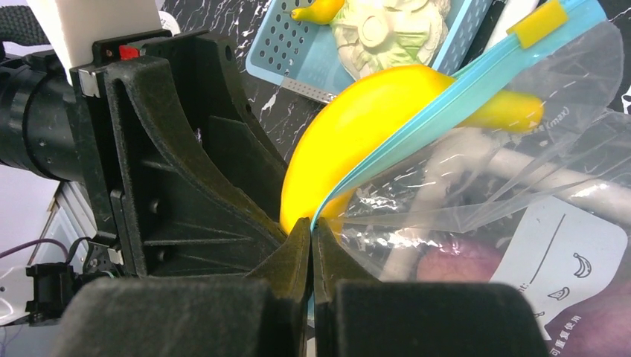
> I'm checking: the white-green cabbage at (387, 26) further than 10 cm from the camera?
yes
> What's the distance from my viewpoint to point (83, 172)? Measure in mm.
132 mm
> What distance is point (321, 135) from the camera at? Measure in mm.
132 mm
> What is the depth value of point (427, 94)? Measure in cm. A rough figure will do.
12 cm
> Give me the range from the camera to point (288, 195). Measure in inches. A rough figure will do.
6 in
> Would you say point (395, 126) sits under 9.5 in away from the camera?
yes
